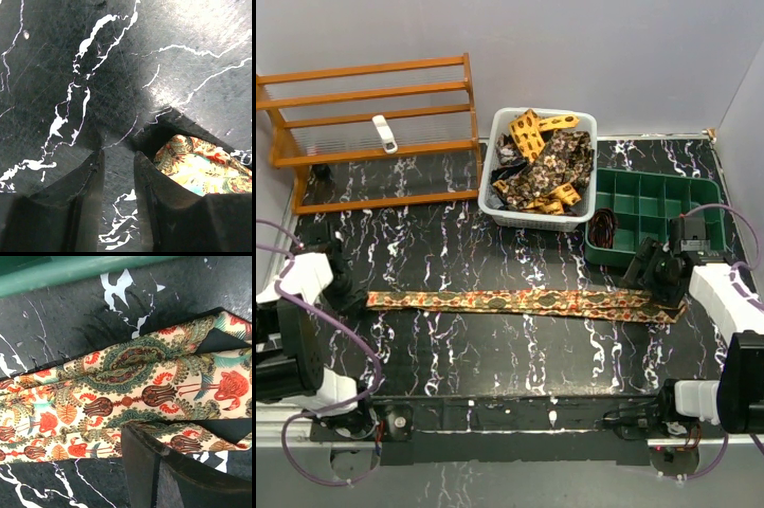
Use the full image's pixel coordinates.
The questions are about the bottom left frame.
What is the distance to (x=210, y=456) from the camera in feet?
0.62

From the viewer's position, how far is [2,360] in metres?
0.18

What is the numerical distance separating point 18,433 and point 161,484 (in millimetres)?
134

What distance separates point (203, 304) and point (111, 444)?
0.10 metres

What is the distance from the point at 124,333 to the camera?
0.532 feet

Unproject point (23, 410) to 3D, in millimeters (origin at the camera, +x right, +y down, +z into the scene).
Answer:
(-68, 19, 184)

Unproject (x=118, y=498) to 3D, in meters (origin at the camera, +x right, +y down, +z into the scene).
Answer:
(-0.006, 0.090, 0.219)

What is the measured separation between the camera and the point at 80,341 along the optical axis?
168mm

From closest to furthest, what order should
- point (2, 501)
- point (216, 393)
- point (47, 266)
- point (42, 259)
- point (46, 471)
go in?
1. point (47, 266)
2. point (42, 259)
3. point (216, 393)
4. point (46, 471)
5. point (2, 501)

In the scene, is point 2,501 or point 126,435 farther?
point 2,501

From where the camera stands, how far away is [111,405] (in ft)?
0.56

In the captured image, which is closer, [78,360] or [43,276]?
[43,276]

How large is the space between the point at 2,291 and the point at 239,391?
0.403ft

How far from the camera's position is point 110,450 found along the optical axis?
19.0cm

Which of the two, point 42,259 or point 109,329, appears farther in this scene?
point 109,329

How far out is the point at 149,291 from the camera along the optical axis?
0.497 ft

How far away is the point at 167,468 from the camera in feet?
0.29

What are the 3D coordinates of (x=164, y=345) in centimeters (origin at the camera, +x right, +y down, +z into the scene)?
(1.9, -1.9, 15.7)

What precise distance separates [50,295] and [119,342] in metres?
0.05

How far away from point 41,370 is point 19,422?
0.136 feet

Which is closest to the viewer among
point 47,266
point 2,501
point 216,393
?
point 47,266

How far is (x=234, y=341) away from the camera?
0.15 m

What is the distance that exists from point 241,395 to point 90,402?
79mm
